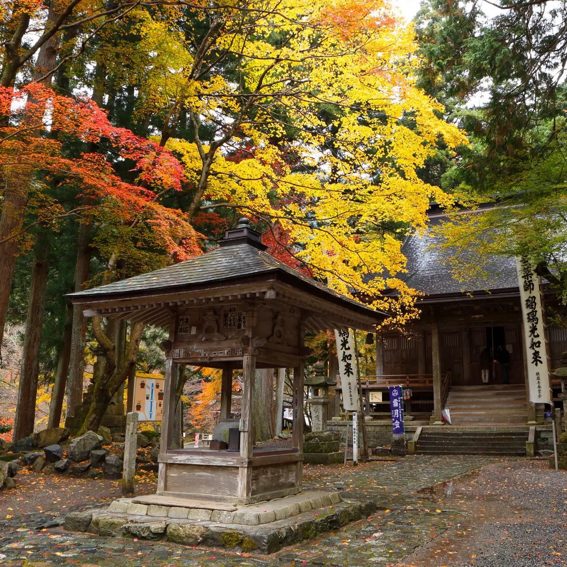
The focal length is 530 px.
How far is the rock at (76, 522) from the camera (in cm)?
672.3
